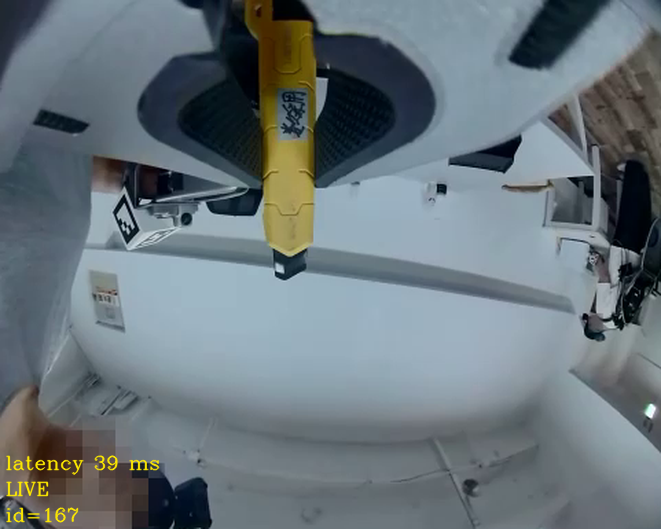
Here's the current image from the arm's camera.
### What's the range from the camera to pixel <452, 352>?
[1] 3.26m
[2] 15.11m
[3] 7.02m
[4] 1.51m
4

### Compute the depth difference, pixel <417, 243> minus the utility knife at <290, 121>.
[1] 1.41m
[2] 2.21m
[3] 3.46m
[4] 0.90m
1

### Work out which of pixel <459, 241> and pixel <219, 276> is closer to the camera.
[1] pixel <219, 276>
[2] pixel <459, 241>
1

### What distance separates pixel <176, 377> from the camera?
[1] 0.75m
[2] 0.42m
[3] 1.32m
3

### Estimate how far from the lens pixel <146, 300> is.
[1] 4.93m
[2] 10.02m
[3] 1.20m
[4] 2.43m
3

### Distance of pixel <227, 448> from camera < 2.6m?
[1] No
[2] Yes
2

